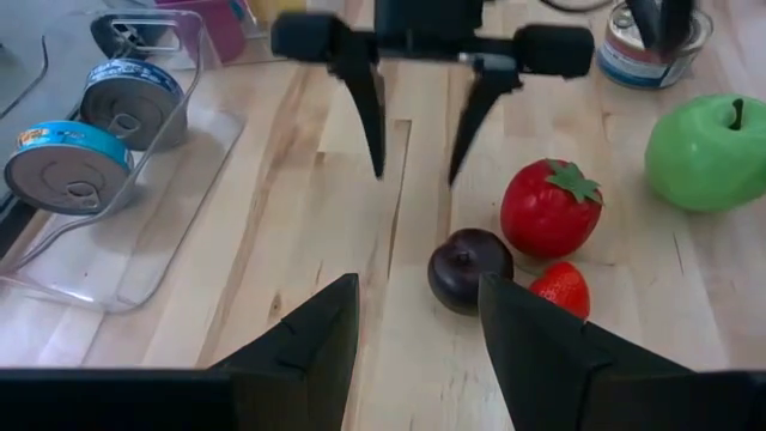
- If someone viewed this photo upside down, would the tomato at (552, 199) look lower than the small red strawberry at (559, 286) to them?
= yes
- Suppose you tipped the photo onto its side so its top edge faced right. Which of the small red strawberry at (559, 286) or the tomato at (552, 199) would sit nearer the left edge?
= the small red strawberry
